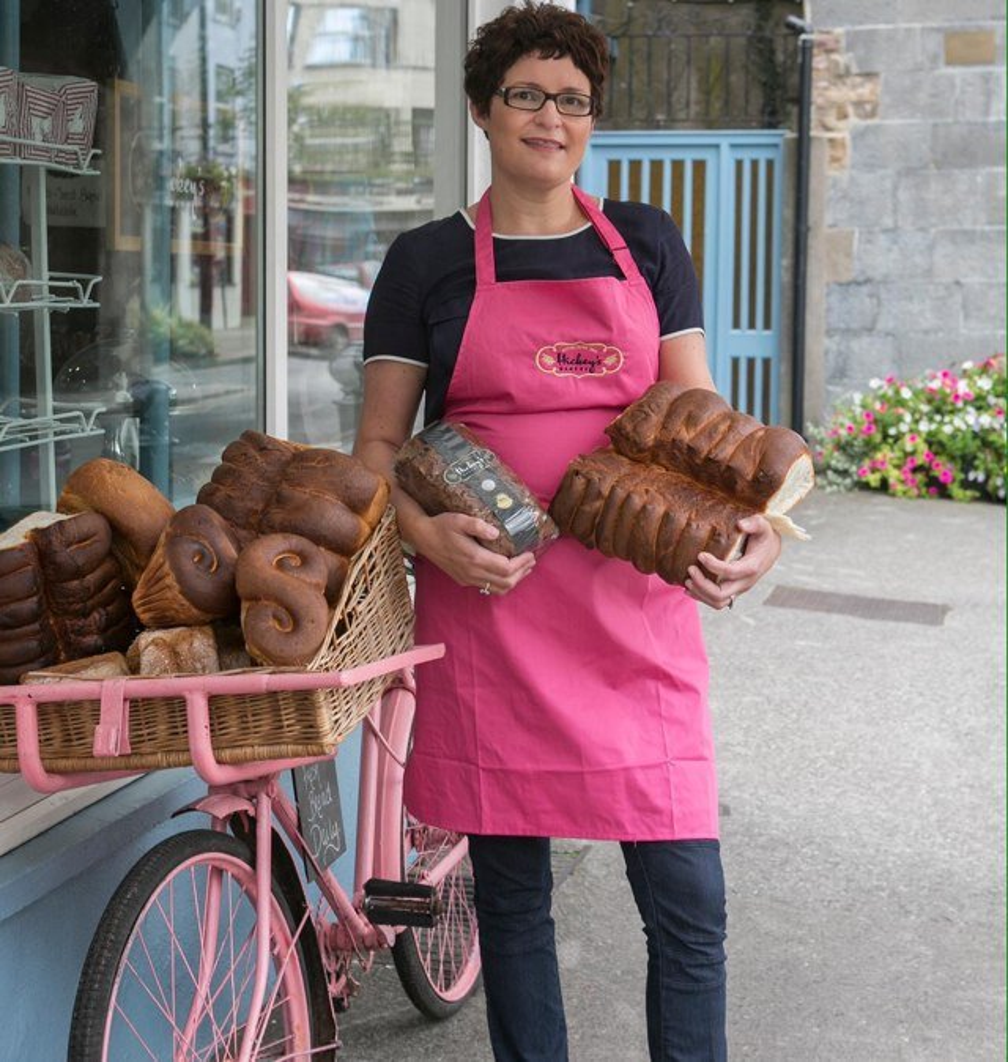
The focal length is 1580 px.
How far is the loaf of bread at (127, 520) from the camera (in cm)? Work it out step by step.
Opposite edges: (76, 468), (156, 548)
Real size: about 16.2 cm
Apparent size = sqrt((156 - 76)^2 + (548 - 468)^2) = 113 px
Distance from the camera = focal length * real size / apparent size = 1580 * 16.2 / 113 = 226.5 cm
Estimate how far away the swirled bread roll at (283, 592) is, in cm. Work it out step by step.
Opposite edges: (283, 533), (283, 667)
Real size: about 17.4 cm
Apparent size = 667 - 533 = 134 px
Distance from the camera = focal length * real size / apparent size = 1580 * 17.4 / 134 = 205.2 cm
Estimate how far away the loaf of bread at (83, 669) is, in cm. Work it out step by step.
Opposite edges: (24, 676), (127, 663)
Real size: about 13.9 cm
Apparent size = sqrt((127 - 24)^2 + (676 - 663)^2) = 104 px
Distance from the camera = focal length * real size / apparent size = 1580 * 13.9 / 104 = 211.2 cm
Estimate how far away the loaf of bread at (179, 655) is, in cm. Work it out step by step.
Opposite edges: (126, 655), (218, 650)
Real size: about 12.5 cm
Apparent size = sqrt((218 - 126)^2 + (655 - 650)^2) = 92 px
Distance from the camera = focal length * real size / apparent size = 1580 * 12.5 / 92 = 214.7 cm
